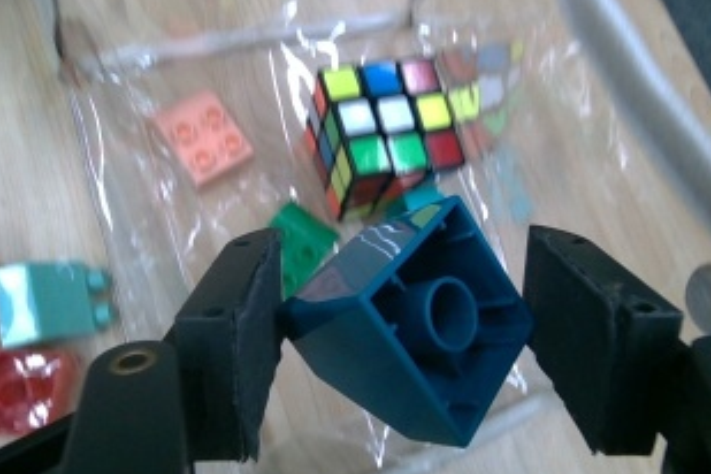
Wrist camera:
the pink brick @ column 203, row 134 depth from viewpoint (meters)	0.238
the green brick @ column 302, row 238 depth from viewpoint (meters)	0.237
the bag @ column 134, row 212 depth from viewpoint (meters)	0.241
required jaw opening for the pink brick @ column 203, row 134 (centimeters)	3.1
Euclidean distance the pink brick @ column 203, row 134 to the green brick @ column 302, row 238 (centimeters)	6.8
